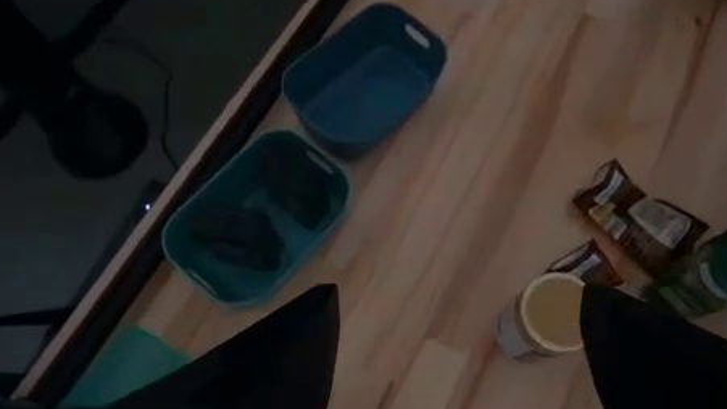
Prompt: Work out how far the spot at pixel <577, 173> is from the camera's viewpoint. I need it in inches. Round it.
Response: 21 inches

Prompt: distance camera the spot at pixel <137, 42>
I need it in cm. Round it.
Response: 164 centimetres

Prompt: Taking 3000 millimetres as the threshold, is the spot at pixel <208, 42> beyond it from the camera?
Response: No

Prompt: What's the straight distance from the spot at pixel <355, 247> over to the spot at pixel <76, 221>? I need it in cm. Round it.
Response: 118 centimetres

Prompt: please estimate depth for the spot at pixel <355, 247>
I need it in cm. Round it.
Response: 51 centimetres

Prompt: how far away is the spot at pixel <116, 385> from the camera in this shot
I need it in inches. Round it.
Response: 17 inches

